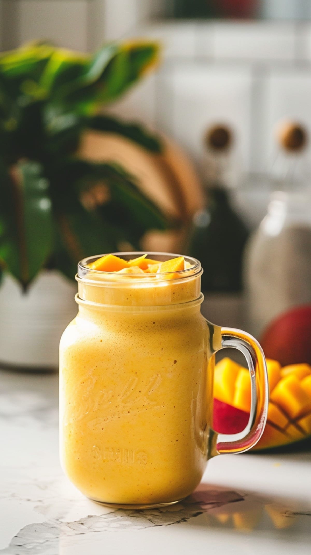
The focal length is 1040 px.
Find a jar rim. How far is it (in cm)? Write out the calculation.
Location: (135, 276)
Edge pixels: (78, 272), (201, 267)
Span in pixels = √((201 − 78)² + (272 − 267)²) = 123 px
Physical span ≈ 6.5 cm
Depth = focal length × physical span / span in pixels = 1040 × 6.5 / 123 = 55.0 cm
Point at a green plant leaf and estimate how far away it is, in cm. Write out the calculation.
Location: (110, 75)
Edge pixels: (68, 104), (155, 43)
Span in pixels = √((155 − 68)² + (104 − 43)²) = 106 px
Physical span ≈ 8.7 cm
Depth = focal length × physical span / span in pixels = 1040 × 8.7 / 106 = 85.4 cm
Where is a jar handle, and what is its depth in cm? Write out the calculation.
Location: (256, 391)
Edge pixels: (242, 451), (250, 335)
Span in pixels = √((250 − 242)² + (451 − 335)²) = 116 px
Physical span ≈ 6.4 cm
Depth = focal length × physical span / span in pixels = 1040 × 6.4 / 116 = 57.4 cm
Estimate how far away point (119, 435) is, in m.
0.54
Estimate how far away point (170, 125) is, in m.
1.24
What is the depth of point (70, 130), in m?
0.83
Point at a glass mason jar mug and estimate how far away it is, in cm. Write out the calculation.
Location: (146, 386)
Edge pixels: (142, 505), (151, 254)
Span in pixels = √((151 − 142)² + (505 − 254)²) = 251 px
Physical span ≈ 13.2 cm
Depth = focal length × physical span / span in pixels = 1040 × 13.2 / 251 = 54.7 cm
